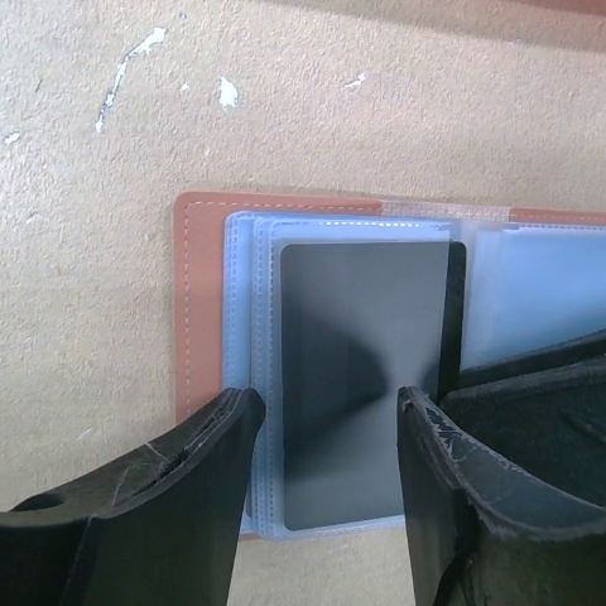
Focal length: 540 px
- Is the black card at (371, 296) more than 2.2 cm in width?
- Yes.
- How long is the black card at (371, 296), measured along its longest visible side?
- 0.086 m.
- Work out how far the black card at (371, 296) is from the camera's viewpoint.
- 0.155 m.
